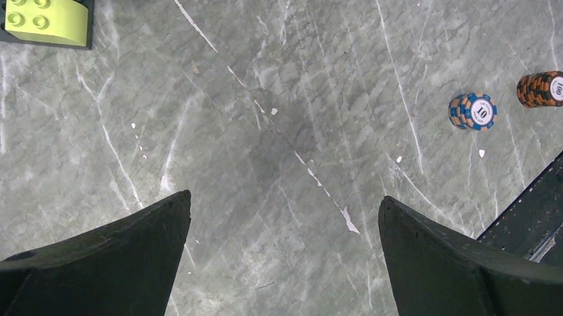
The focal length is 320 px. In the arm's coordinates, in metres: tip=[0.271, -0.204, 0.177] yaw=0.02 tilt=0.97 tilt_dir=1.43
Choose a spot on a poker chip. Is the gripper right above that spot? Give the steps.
Poker chip: at (545, 87)
Going straight down, the gripper lands at: (251, 190)
Error right in the picture ≈ 0.317 m
Error up in the picture ≈ 0.115 m
Picture right, in the arm's axes = (cos(yaw), sin(yaw)) = (cos(0.02), sin(0.02)) = (1.000, 0.020)
Picture up, in the arm's axes = (-sin(yaw), cos(yaw)) = (-0.020, 1.000)
Move = error right · picture right + error up · picture up = 0.317 · (1.000, 0.020) + 0.115 · (-0.020, 1.000) = (0.315, 0.121) m
Target = tip + move = (0.271, -0.204) + (0.315, 0.121) = (0.586, -0.083) m
Length of the move = √(0.315² + 0.121²) = 0.337 m
Lined up (within 0.02 m)? 0.337 ≥ 0.02, so no
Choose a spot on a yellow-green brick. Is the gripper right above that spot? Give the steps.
Yellow-green brick: at (45, 18)
Going straight down, the gripper lands at: (251, 190)
Error right in the picture ≈ -0.163 m
Error up in the picture ≈ 0.131 m
Picture right, in the arm's axes = (cos(yaw), sin(yaw)) = (cos(0.02), sin(0.02)) = (1.000, 0.020)
Picture up, in the arm's axes = (-sin(yaw), cos(yaw)) = (-0.020, 1.000)
Move = error right · picture right + error up · picture up = -0.163 · (1.000, 0.020) + 0.131 · (-0.020, 1.000) = (-0.166, 0.128) m
Target = tip + move = (0.271, -0.204) + (-0.166, 0.128) = (0.105, -0.076) m
Length of the move = √((-0.166)² + 0.128²) = 0.210 m
Lined up (within 0.02 m)? 0.210 ≥ 0.02, so no
